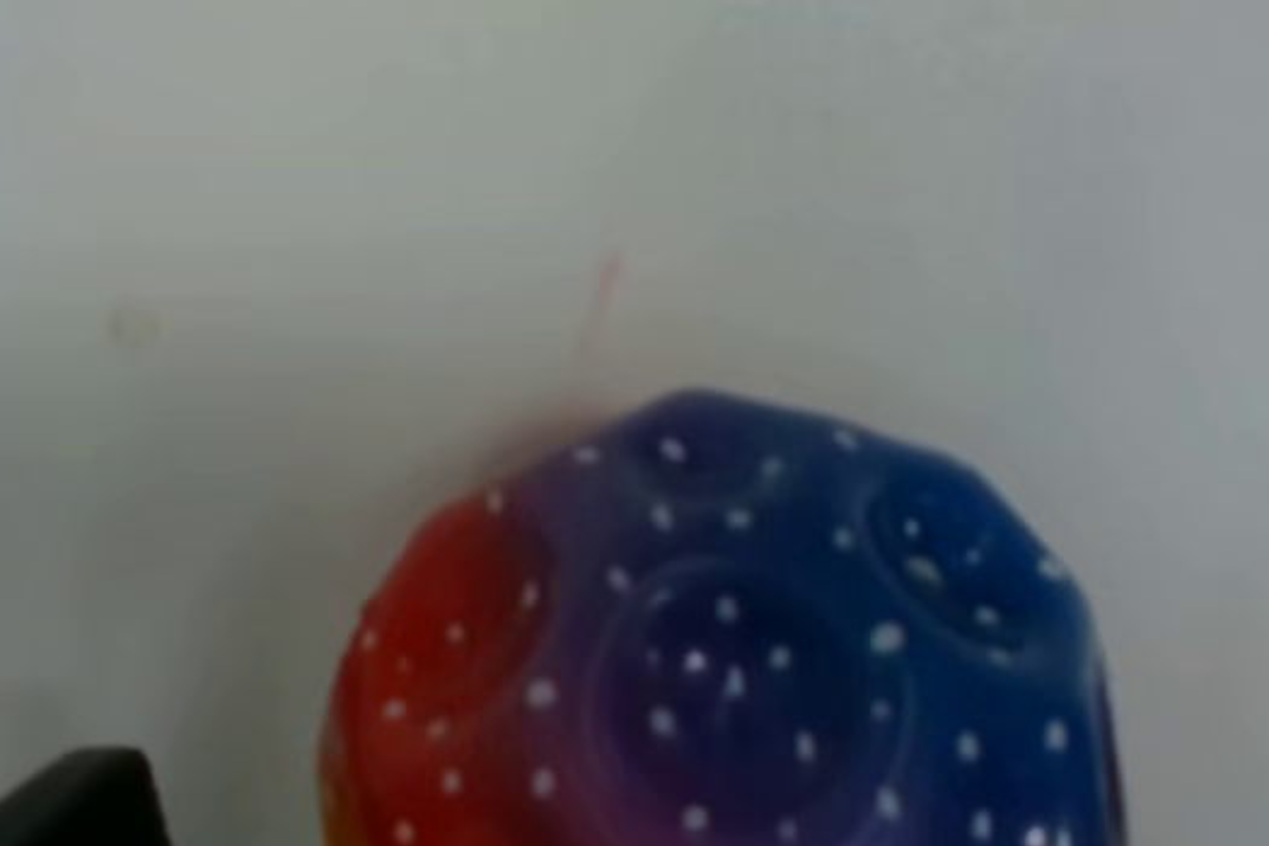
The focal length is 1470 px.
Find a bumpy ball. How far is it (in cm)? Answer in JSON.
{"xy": [723, 702], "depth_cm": 10.1}
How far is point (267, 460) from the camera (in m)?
0.15
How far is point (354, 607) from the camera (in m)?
0.15
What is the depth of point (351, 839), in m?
0.11
